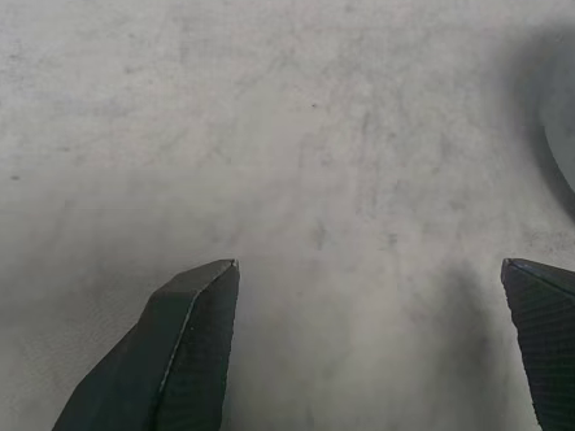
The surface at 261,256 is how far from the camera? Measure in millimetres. I'd estimate 110 mm.
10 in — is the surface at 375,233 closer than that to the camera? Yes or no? Yes.
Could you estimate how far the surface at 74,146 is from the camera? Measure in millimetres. The depth is 119 mm.
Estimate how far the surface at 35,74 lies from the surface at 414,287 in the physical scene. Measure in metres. Roughly 0.104 m.
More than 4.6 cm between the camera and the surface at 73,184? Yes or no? Yes.
